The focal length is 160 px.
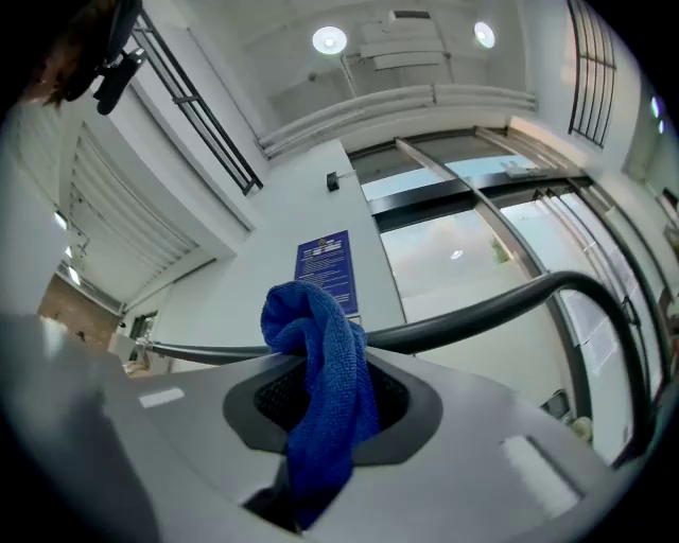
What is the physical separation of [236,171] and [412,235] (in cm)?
202.0

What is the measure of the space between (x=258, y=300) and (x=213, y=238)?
0.658 meters

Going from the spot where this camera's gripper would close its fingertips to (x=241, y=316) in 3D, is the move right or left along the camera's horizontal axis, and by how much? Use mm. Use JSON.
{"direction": "left", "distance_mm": 513}

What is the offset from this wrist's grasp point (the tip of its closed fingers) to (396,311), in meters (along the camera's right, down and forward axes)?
(0.203, 0.093, 0.421)

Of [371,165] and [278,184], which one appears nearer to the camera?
[278,184]

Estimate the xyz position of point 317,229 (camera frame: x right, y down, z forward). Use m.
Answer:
(-0.127, -0.231, 0.913)

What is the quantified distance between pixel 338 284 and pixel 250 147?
280.0cm

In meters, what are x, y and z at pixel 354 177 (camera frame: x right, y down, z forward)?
(0.119, -0.710, 1.138)

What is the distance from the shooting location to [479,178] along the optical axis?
1.041 meters

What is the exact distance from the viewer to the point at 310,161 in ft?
5.824

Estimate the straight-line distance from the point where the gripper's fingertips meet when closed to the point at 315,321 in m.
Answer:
0.031

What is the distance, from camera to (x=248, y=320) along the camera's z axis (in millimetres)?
721

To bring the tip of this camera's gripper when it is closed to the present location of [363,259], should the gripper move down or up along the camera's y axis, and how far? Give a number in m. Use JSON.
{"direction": "up", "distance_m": 0.096}

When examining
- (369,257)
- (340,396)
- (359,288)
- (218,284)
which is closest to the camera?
(340,396)

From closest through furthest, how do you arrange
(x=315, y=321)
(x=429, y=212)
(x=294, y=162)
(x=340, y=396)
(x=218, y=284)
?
(x=340, y=396) → (x=315, y=321) → (x=218, y=284) → (x=429, y=212) → (x=294, y=162)

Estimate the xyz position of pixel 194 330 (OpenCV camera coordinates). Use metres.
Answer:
(-0.998, 0.422, 0.841)

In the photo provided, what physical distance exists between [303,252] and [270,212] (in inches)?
29.91

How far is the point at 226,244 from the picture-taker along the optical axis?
1042mm

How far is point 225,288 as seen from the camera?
94.3cm

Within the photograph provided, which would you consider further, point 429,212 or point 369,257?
point 429,212

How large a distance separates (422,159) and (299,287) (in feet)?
7.444

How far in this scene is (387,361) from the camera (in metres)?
0.079

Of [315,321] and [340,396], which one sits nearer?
[340,396]

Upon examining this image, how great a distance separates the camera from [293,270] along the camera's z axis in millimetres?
795

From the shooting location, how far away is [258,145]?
7.178 ft

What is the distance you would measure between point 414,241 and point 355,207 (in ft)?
1.628

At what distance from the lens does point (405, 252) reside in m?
1.043
